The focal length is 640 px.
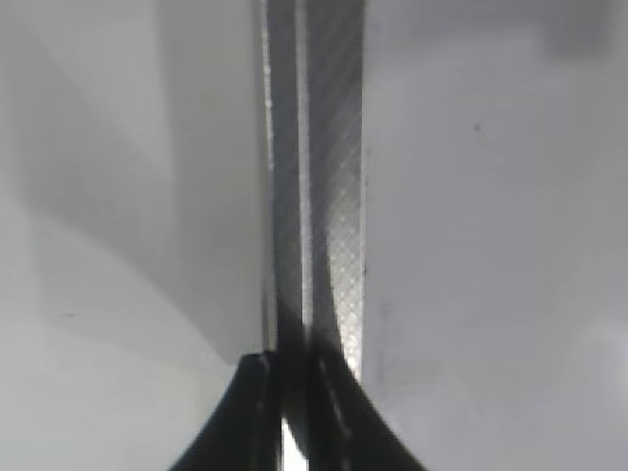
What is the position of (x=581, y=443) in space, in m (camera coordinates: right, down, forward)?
(0.061, 0.048, 0.151)

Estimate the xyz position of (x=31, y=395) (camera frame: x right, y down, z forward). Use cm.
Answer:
(-5.6, 3.2, 12.5)

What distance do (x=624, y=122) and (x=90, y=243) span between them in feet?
0.331

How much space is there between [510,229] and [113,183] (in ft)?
0.247

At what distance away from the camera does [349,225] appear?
0.120 metres

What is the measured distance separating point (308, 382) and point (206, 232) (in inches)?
1.30

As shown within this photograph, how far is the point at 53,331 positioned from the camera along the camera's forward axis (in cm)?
12.1

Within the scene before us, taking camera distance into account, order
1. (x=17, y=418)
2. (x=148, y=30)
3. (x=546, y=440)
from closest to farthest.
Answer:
(x=148, y=30)
(x=17, y=418)
(x=546, y=440)

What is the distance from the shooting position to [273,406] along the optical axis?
0.099 meters

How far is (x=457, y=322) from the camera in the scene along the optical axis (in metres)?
0.132

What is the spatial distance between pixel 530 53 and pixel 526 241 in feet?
0.118

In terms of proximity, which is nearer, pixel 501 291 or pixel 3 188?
pixel 3 188

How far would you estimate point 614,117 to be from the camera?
121mm

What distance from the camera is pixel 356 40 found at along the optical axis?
10.9cm

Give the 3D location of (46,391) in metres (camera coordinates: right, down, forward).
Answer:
(-0.053, 0.031, 0.125)

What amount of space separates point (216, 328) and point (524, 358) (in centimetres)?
6.6

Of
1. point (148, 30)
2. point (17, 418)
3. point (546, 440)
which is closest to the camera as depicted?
point (148, 30)

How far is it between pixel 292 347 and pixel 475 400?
0.044m

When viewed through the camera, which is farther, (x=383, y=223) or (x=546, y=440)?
(x=546, y=440)

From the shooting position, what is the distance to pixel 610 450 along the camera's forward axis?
0.154 meters

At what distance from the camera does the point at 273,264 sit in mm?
122

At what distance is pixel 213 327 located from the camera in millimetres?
125
